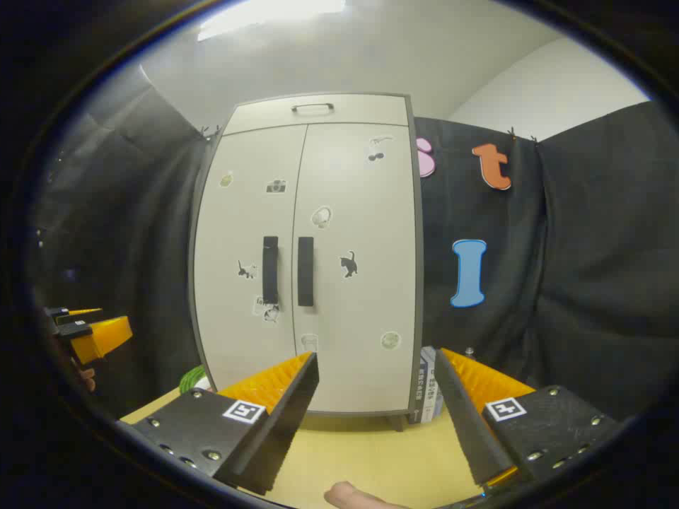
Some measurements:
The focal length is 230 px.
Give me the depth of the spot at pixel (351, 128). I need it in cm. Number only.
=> 49.3
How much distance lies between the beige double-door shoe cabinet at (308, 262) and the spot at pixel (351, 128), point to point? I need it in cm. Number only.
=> 39.3
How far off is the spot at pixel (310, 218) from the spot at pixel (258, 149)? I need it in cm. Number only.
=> 26.4
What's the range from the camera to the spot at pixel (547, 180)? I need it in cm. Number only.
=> 67.6
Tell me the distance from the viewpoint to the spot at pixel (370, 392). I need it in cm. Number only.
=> 43.7
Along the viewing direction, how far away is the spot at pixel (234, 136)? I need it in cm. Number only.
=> 48.7
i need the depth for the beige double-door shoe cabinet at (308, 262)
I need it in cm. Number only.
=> 43.2
